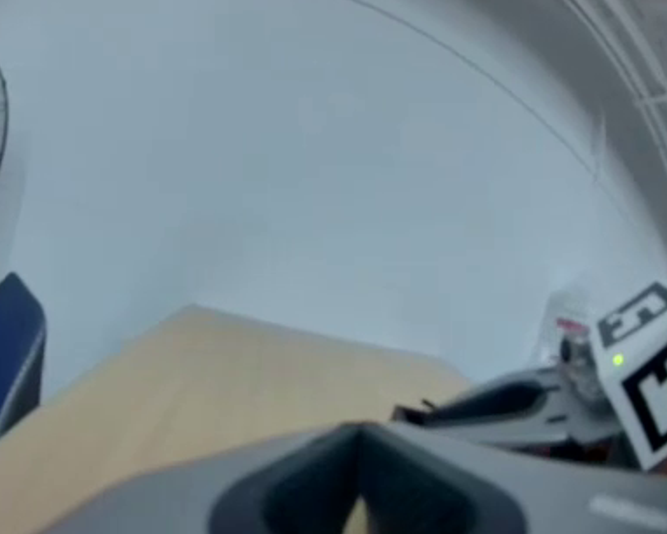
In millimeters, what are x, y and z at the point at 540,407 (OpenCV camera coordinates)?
(136, 91, 129)

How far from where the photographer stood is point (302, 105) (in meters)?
0.85

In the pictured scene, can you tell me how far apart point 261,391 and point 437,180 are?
37.38 inches

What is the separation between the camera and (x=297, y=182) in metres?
0.86

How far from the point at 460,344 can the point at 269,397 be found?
36.96 inches

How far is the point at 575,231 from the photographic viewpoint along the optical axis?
1.19 m

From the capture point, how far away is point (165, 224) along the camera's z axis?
0.78 meters

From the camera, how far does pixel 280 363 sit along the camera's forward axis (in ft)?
1.80

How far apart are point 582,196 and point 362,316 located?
5.117ft

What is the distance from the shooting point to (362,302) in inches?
36.79

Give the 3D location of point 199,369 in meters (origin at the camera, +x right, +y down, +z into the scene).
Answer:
(-0.238, 0.175, 0.420)

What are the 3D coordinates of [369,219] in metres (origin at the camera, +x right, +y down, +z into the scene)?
(0.125, -0.171, 0.921)

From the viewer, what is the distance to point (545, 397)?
13.7 centimetres

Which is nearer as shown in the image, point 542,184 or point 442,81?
point 442,81

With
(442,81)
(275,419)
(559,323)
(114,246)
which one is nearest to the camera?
(275,419)

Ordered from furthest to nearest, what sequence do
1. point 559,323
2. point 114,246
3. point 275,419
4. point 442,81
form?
point 559,323, point 442,81, point 114,246, point 275,419

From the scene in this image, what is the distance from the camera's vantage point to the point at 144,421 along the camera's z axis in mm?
249

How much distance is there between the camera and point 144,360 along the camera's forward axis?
0.38m

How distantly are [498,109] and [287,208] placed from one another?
109.3cm

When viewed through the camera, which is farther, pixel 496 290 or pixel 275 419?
pixel 496 290

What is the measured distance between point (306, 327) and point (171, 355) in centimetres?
50.7

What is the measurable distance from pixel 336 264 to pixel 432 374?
1.584 feet
